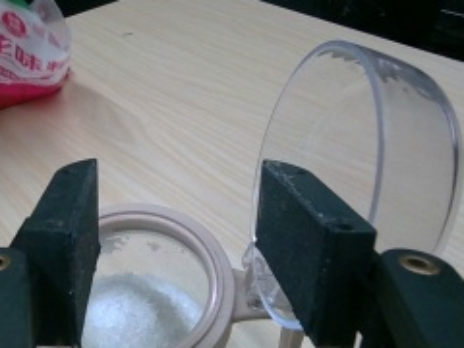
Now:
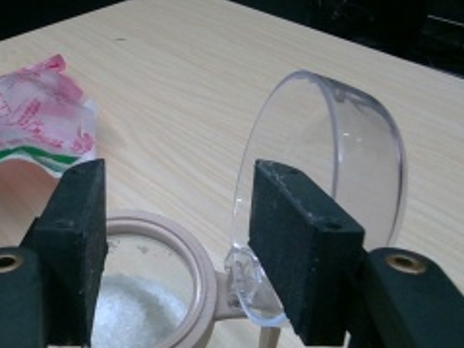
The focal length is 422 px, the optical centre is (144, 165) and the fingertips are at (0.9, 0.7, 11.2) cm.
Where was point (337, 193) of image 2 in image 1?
[383, 176]
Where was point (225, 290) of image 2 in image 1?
[243, 290]
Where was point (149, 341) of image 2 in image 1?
[161, 344]
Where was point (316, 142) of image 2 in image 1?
[352, 120]
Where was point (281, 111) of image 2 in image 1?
[305, 91]
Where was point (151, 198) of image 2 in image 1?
[161, 193]
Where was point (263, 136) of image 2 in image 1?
[284, 123]
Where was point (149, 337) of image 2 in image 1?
[161, 340]
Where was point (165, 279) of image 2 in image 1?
[177, 278]
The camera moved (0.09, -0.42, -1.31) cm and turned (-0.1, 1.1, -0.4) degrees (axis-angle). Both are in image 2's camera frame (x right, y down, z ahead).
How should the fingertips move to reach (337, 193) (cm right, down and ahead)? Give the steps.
In image 1: (383, 176)
Lens distortion: small
With the camera's turn undone = (383, 176) rotated by (0.1, -1.1, 0.4) degrees = (372, 177)
Parallax in x = 372 − 337 = 35 px
Pixels from centre = 372 − 144 = 228 px
Depth = (focal length × move right − pixels from centre × move ahead) ÷ parallax = (422 × 0.09 − 228 × (-1.31)) ÷ 35 = (37.98 − (-298.68)) ÷ 35 = 336.66 ÷ 35 = 9.6 cm
Right of the camera = (x − centre x) × depth ÷ focal length = (337 − 144) × 9.6 ÷ 422 = 4.4 cm
Down from the camera = (y − centre y) × depth ÷ focal length = (193 − 165) × 9.6 ÷ 422 = 0.6 cm
From the fingertips = (right, down, depth) − fingertips = (4.4, 0.6, 9.6) − (0.9, 0.7, 11.2) = (3.5, -0.1, -1.6) cm
Between the fingers? maybe
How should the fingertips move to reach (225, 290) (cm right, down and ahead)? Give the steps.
In image 1: (243, 290)
Lens distortion: small
With the camera's turn undone = (243, 290) rotated by (0.1, -1.1, 0.4) degrees = (234, 289)
Parallax in x = 234 − 225 = 9 px, too small to triangulate
Depth by eye ≈ 17.1 cm
Right of the camera = (x − centre x) × depth ÷ focal length = (225 − 144) × 17.1 ÷ 422 = 3.3 cm
Down from the camera = (y − centre y) × depth ÷ focal length = (290 − 165) × 17.1 ÷ 422 = 5.1 cm
From the fingertips = (right, down, depth) − fingertips = (3.3, 5.1, 17.1) − (0.9, 0.7, 11.2) = (2.4, 4.4, 5.9) cm
Between the fingers? no
